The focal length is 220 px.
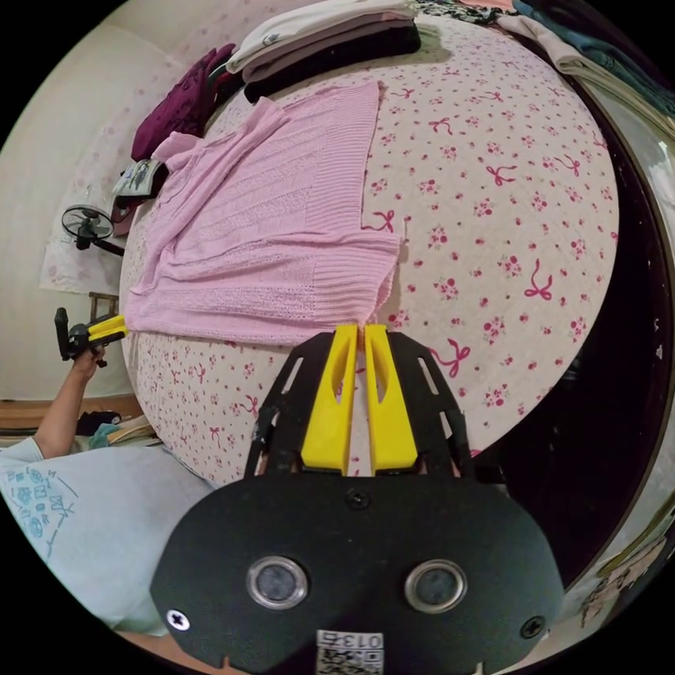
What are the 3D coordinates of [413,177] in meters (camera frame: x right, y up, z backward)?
(0.072, 0.156, -0.175)

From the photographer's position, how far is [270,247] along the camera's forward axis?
23.8cm

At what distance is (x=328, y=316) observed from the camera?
202mm

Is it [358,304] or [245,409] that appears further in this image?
[245,409]

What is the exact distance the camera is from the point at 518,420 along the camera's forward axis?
137 millimetres

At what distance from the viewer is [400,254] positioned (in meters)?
0.182

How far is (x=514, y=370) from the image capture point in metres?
0.141

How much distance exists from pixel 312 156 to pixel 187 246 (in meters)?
0.269

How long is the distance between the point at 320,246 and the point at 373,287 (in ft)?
0.256

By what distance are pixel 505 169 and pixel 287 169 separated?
10.15 inches

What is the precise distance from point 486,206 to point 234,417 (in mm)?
362

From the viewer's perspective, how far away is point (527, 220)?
13.1 cm

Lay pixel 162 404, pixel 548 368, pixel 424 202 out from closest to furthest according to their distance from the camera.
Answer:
pixel 548 368 < pixel 424 202 < pixel 162 404

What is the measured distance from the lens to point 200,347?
0.299m

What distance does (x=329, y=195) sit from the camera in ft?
0.697

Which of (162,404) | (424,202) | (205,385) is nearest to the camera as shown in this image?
(424,202)

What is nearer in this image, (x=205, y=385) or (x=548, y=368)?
(x=548, y=368)

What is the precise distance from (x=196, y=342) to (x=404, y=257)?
30.9 centimetres

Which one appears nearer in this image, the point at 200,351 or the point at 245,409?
the point at 245,409

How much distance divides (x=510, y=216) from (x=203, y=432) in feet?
1.563

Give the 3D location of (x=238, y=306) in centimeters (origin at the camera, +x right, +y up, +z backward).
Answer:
(-12.0, 3.6, -25.3)

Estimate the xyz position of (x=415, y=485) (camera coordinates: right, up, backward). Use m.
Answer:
(0.019, -0.038, -0.047)

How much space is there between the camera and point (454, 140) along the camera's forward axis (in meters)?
0.154
